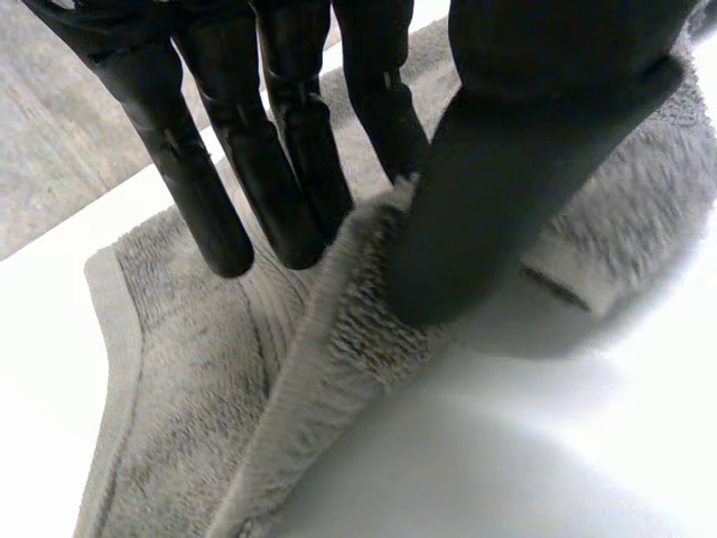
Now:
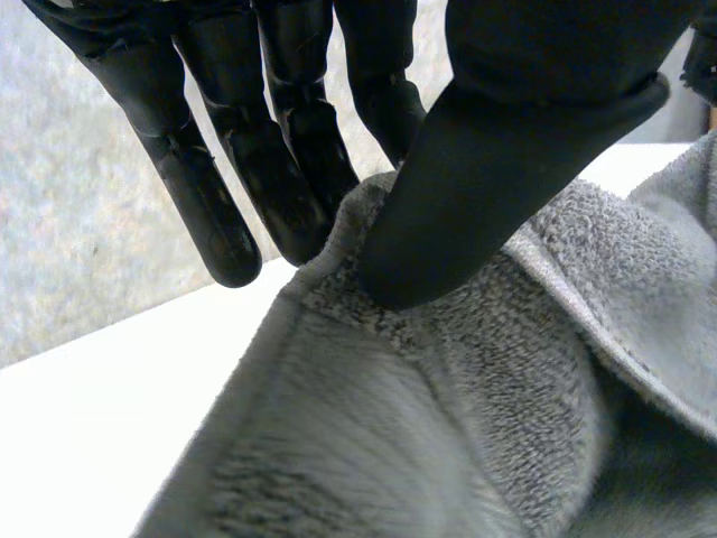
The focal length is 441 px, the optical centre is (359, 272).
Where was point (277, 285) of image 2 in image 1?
[112, 213]
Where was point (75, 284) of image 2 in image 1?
out of view
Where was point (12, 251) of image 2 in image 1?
out of view
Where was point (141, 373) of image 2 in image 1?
out of view
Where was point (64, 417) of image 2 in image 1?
out of view
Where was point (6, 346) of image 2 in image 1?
out of view
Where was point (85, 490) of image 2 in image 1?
out of view
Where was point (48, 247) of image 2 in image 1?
out of view
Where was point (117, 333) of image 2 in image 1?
out of view
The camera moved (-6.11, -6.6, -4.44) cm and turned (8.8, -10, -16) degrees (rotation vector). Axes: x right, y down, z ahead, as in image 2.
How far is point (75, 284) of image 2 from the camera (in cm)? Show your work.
Same point in image 1: out of view, so can't triangulate
Depth ≈ 55.0 cm
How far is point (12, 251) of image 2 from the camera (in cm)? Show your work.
Same point in image 1: out of view, so can't triangulate
Depth ≈ 51.2 cm
